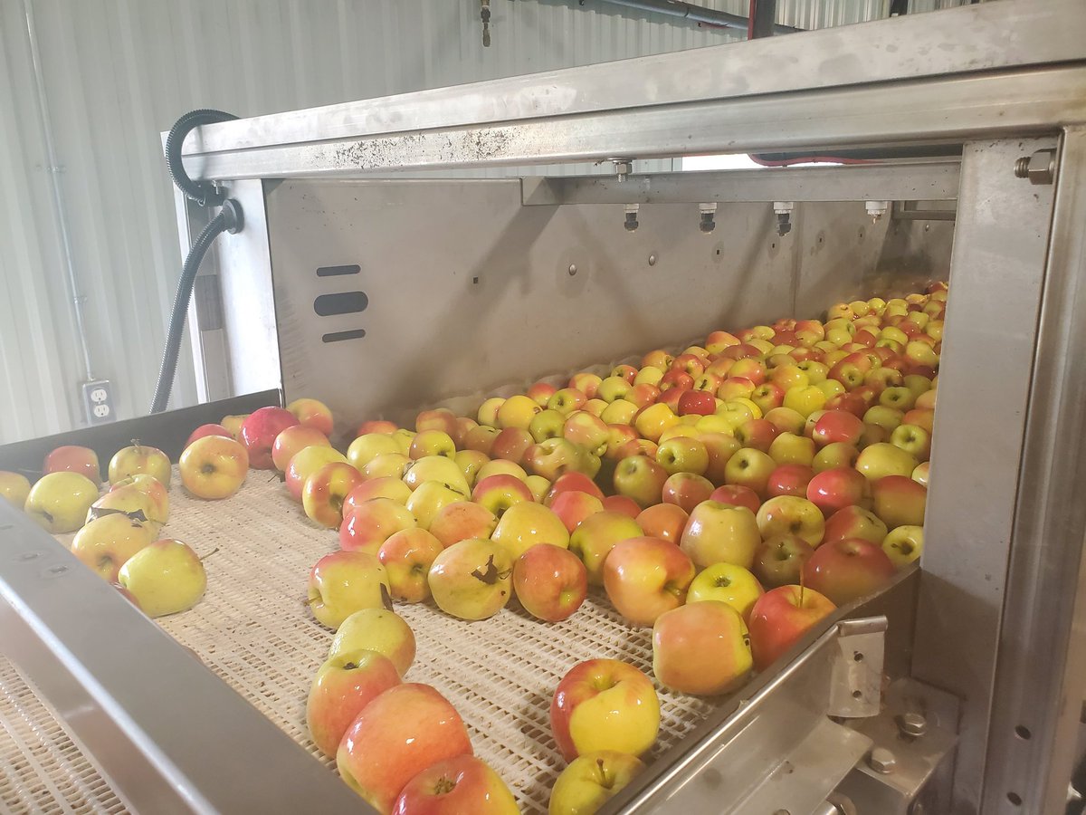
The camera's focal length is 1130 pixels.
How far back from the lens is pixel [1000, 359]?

Seen from the camera, pixel [1000, 359] lies at a depth of 764 mm.

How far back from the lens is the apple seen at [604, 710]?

Seen from the camera, the apple seen at [604, 710] lies at a depth of 811 mm.

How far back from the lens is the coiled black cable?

Seen from the camera, the coiled black cable lies at a depth of 1262 mm.

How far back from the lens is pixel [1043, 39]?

Seen from the camera, pixel [1043, 39] lies at a depth of 688 mm.

